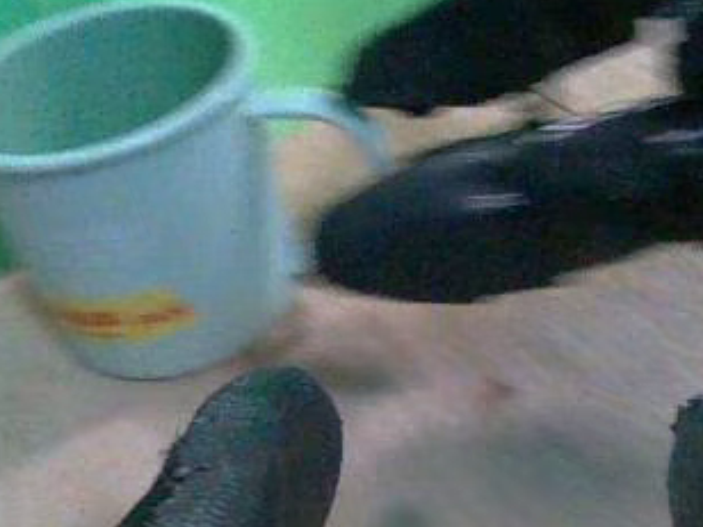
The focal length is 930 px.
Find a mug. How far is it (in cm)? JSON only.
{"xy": [131, 179], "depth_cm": 21.3}
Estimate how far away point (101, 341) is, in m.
0.256
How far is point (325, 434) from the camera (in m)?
0.098
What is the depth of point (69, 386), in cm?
28.0
